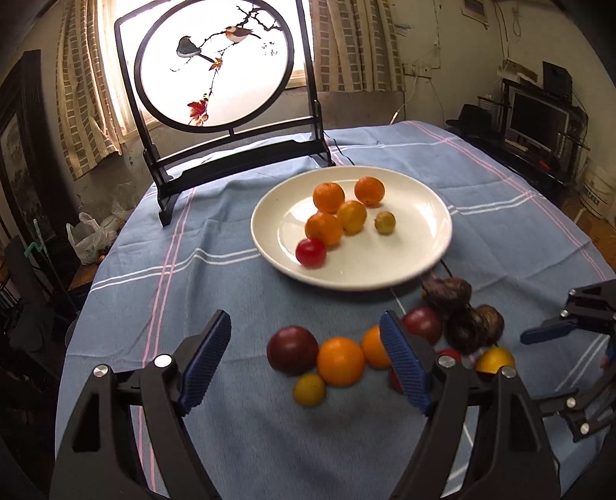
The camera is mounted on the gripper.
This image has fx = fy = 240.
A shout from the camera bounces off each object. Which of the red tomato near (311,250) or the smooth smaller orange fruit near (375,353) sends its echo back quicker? the smooth smaller orange fruit
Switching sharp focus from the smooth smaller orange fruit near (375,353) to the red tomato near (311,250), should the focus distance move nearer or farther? farther
